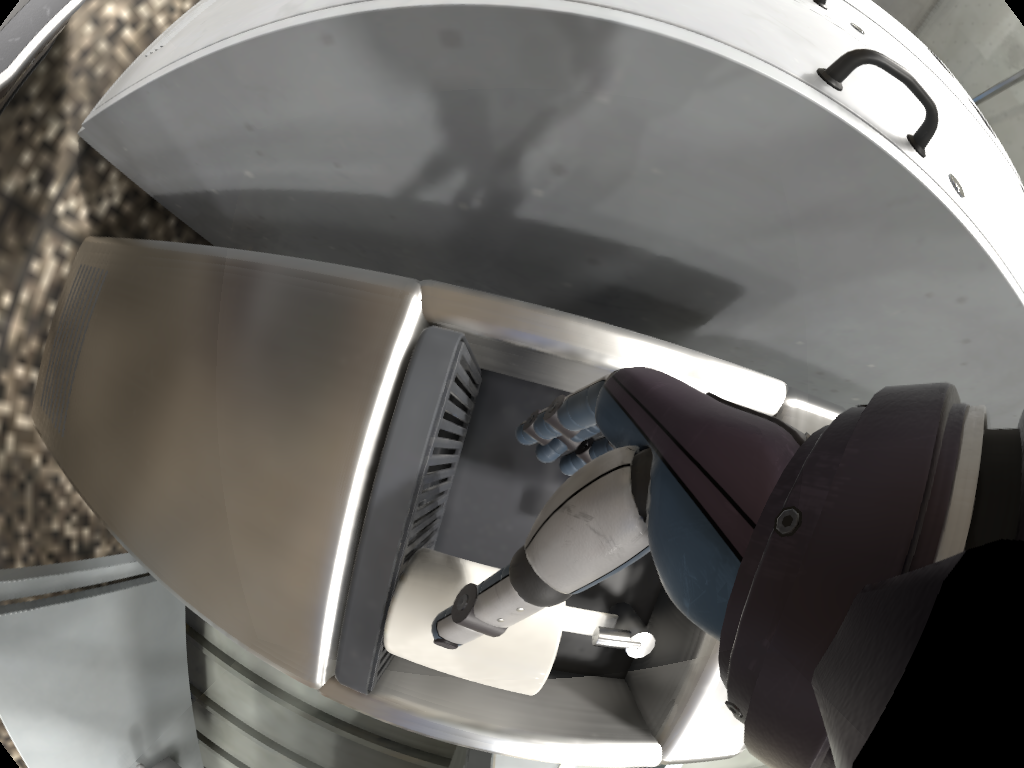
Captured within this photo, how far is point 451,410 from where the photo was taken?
0.224 metres

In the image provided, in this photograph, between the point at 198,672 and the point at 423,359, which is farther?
the point at 198,672

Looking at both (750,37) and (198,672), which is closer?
(750,37)

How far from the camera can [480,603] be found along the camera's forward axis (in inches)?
3.68

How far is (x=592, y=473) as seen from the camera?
0.078 metres

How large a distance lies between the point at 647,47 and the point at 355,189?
312 millimetres

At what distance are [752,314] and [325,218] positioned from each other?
52.7 cm

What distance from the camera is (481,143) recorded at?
0.242 meters

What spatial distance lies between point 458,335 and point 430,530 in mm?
143

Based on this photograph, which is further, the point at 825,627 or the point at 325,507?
the point at 325,507

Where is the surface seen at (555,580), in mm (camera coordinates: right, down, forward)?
(10, 46, 79)

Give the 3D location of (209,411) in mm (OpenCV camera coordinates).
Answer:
(-219, 20, 211)

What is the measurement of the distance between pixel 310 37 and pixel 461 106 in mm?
122

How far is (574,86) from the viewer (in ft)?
0.565

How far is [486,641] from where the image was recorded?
168mm

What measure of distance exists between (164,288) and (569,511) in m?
0.383

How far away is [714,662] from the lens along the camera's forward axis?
0.176 meters

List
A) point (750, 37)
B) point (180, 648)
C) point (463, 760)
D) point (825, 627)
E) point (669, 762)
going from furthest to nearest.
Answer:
point (180, 648) > point (463, 760) > point (669, 762) > point (750, 37) > point (825, 627)

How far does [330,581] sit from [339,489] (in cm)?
6.1

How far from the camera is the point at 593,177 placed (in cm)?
25.0

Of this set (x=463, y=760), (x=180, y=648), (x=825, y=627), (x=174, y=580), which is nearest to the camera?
(x=825, y=627)

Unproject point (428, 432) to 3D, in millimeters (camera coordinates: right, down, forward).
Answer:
(-44, 26, 194)

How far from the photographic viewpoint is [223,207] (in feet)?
1.342
